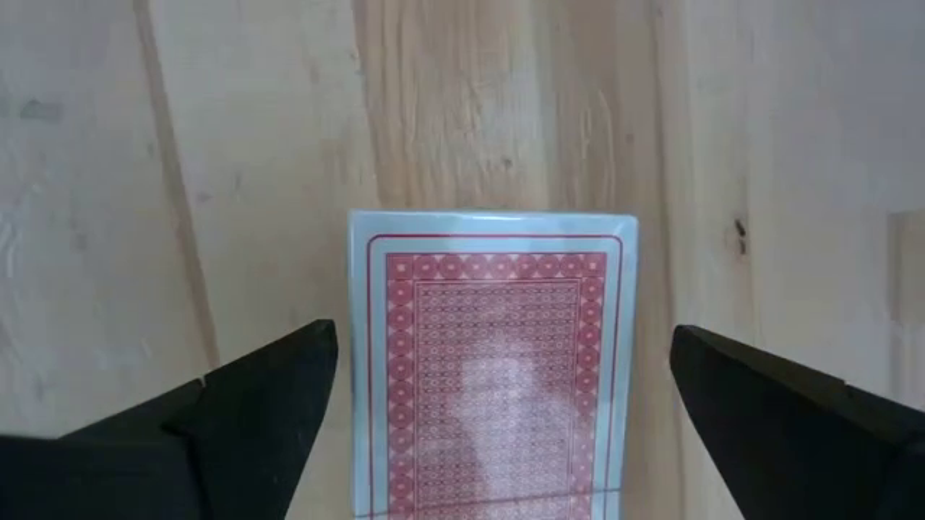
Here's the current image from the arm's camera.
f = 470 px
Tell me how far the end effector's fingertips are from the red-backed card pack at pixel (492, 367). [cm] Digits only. 0.7
